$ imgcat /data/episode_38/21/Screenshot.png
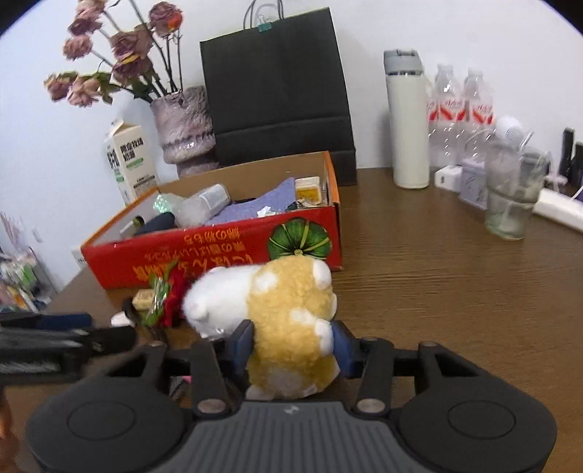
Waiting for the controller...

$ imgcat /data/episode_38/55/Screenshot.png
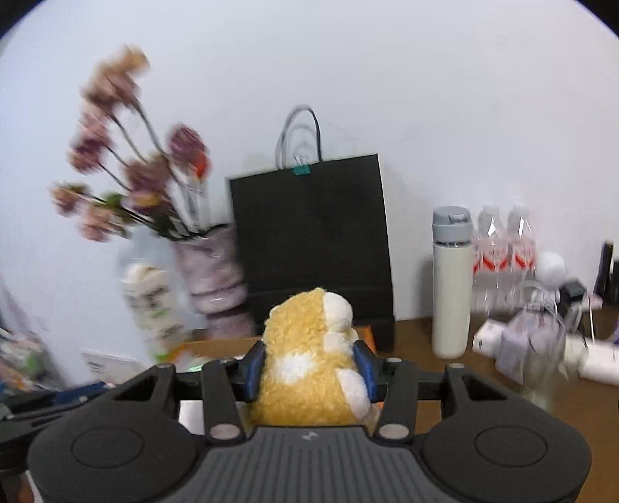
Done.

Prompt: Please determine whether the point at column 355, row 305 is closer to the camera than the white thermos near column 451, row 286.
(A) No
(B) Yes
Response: A

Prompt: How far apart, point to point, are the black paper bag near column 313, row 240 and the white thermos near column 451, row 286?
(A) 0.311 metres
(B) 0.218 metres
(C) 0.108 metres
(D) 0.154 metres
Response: B

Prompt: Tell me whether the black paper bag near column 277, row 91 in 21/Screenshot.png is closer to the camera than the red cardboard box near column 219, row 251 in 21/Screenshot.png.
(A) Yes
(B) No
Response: B

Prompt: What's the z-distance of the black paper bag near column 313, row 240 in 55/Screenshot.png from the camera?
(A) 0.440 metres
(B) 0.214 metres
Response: A

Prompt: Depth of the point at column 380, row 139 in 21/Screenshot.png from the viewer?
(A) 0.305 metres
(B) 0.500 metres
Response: B

